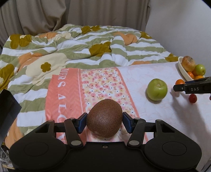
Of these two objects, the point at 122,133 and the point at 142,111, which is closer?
the point at 122,133

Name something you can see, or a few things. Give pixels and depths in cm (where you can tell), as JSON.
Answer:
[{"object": "small red fruit", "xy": [192, 98]}, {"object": "kiwi", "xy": [104, 117], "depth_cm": 12.4}]

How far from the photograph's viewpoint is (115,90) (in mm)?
235

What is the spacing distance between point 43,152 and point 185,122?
301 millimetres

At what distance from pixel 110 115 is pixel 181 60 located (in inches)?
17.27

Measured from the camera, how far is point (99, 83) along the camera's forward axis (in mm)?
243

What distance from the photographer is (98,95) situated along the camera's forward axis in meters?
0.222

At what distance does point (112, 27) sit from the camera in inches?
40.12

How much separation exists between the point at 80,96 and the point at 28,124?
35.1 cm

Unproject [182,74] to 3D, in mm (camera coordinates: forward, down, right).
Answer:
(294, -70, 306)

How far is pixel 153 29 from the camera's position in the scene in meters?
1.008

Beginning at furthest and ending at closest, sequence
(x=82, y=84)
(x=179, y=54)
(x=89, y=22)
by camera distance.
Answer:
(x=89, y=22) > (x=179, y=54) > (x=82, y=84)

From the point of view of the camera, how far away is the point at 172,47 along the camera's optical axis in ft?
2.753

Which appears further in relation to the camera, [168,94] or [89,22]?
[89,22]

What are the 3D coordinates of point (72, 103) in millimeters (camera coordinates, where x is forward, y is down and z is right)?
(199, 25, -69)

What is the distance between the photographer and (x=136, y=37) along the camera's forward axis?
83.7 cm

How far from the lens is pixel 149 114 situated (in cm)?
20.4

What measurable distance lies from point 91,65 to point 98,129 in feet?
1.555
